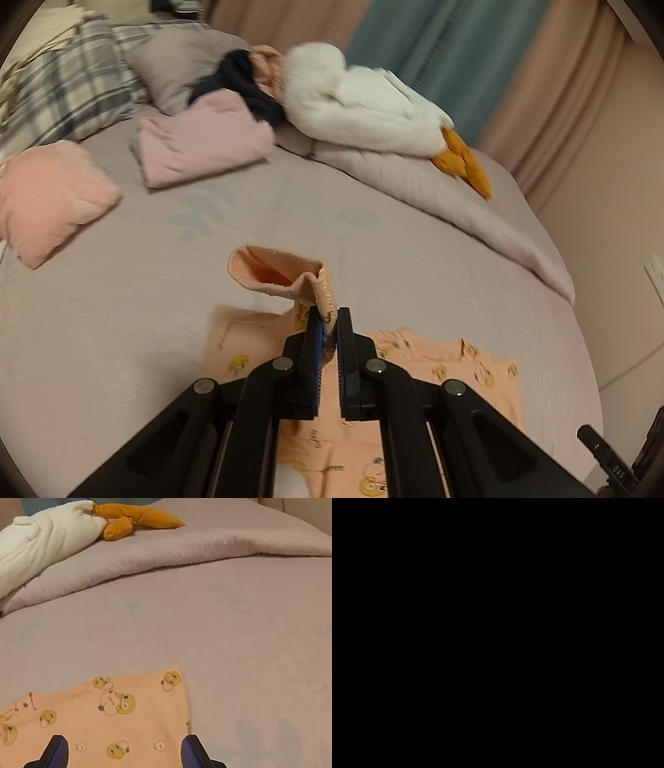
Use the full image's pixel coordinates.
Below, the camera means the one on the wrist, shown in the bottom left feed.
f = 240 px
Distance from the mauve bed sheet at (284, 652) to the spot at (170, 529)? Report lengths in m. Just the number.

0.591

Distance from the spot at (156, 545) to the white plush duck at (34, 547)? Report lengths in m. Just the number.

0.334

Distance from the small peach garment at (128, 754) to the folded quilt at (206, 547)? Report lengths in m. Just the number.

0.517

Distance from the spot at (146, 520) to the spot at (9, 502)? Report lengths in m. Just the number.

0.941

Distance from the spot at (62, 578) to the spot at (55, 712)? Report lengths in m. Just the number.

0.412

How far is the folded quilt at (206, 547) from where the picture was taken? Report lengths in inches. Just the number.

23.1

